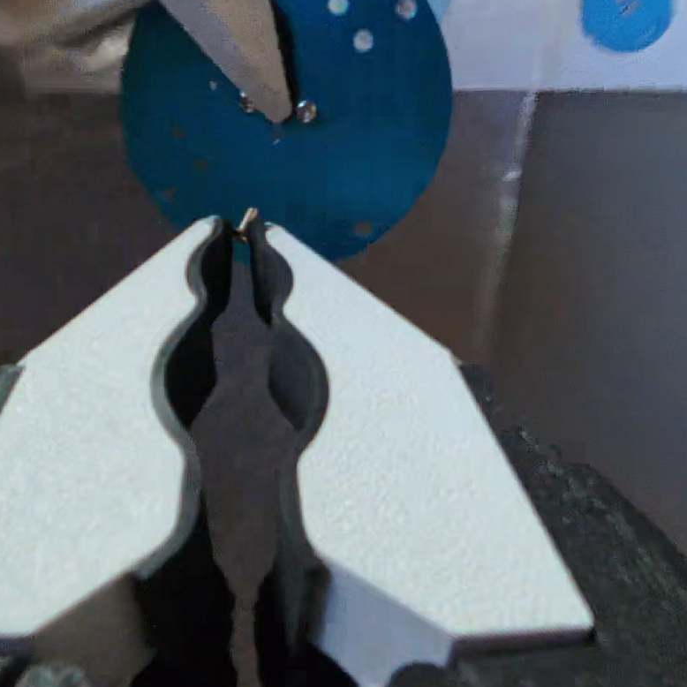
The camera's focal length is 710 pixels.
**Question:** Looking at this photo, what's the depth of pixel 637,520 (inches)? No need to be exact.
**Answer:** Around 3 in.

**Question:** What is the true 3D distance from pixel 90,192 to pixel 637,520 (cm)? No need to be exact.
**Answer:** Around 19 cm.

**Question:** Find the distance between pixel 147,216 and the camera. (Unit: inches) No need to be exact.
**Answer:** Around 9 in.

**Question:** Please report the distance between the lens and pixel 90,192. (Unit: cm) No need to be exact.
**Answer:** Around 22 cm.

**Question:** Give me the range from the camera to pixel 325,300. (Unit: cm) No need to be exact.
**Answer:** Around 11 cm.

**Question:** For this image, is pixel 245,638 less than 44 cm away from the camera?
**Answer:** Yep.

